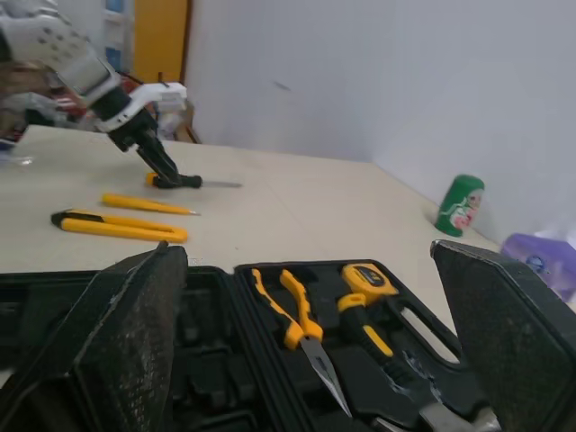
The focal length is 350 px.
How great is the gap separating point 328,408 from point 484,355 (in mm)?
191

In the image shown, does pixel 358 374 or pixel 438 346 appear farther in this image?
pixel 438 346

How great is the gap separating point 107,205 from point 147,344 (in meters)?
0.43

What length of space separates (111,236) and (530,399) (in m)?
0.41

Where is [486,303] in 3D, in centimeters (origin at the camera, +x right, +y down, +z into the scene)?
(4.2, 1.9, 7.5)

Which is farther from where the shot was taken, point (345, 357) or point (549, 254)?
point (549, 254)

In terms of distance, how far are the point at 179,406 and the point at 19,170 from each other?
0.43m

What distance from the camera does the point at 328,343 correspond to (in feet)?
0.99

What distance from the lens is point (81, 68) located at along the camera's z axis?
0.41 metres

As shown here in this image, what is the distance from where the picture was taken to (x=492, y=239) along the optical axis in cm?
63.5

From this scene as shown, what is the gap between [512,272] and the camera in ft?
0.23

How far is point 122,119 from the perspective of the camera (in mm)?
443

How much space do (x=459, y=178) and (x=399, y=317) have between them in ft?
1.23

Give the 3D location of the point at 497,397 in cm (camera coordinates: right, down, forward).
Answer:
(4.3, 3.7, 7.2)

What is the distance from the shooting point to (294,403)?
9.04 inches

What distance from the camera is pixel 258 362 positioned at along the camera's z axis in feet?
0.83

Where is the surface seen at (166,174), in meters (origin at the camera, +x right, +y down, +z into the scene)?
(-0.174, -0.060, 0.504)

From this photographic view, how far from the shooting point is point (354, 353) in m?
0.28

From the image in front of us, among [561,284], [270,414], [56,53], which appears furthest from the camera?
[561,284]

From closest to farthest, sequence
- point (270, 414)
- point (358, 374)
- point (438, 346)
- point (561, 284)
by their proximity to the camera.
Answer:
point (270, 414), point (358, 374), point (438, 346), point (561, 284)

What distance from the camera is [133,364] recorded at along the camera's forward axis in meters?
0.06

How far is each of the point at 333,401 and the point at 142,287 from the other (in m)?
0.21
